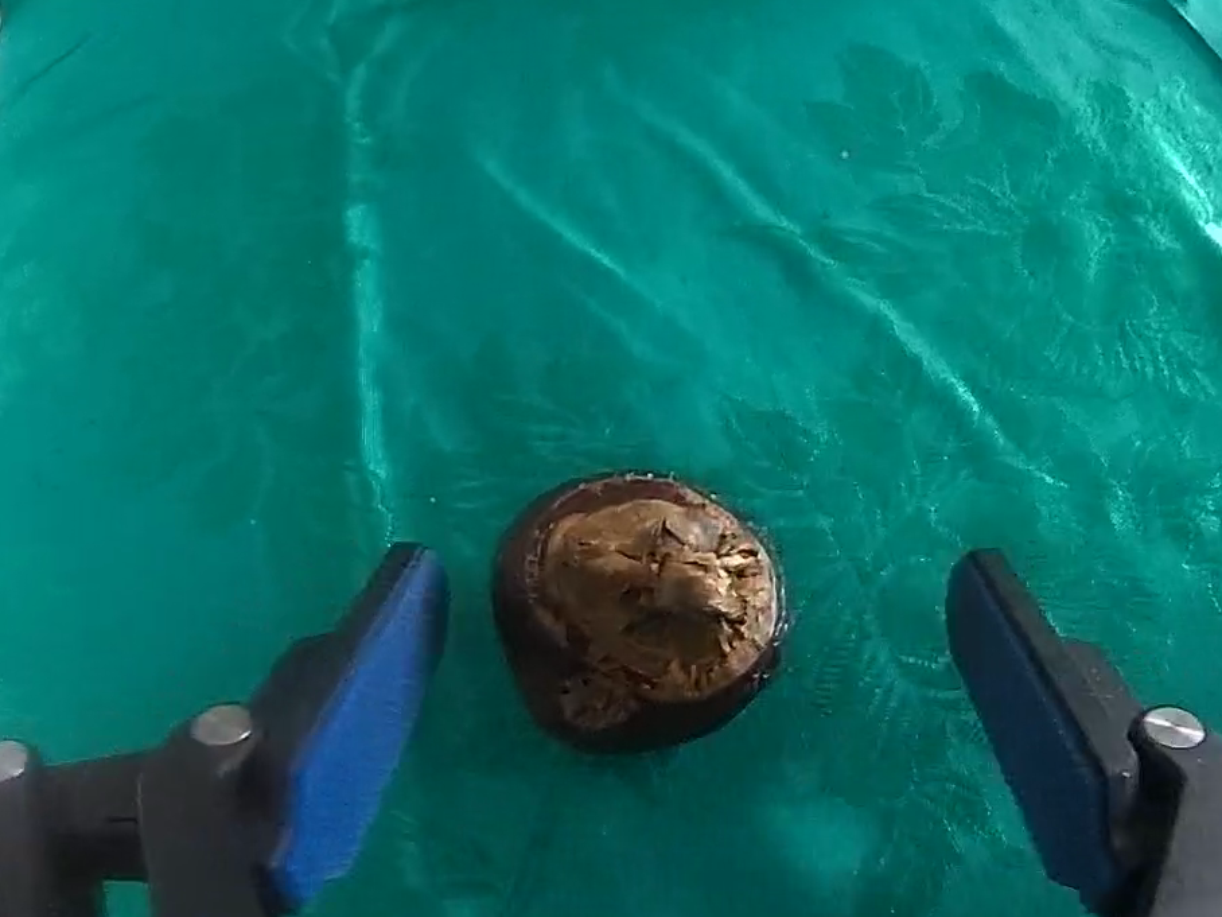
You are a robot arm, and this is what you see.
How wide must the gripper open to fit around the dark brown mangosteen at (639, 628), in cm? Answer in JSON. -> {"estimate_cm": 4.0}
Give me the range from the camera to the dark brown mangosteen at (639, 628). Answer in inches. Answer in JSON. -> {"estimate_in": 4.0}
